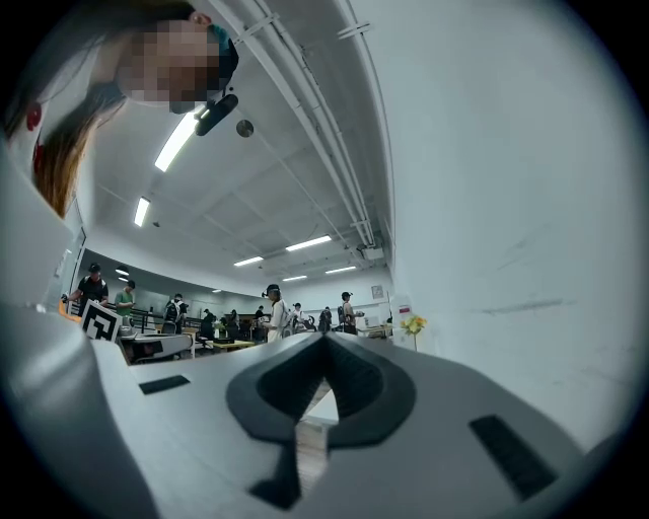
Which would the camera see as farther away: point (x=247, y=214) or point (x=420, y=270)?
Point (x=247, y=214).
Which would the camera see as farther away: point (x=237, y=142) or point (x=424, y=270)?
Point (x=237, y=142).
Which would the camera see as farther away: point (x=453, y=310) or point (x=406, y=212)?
Point (x=406, y=212).
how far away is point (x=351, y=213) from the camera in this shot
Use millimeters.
2539 mm.
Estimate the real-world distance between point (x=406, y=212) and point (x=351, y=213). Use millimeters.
1482 mm.
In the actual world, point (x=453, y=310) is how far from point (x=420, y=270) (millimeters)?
604 mm.
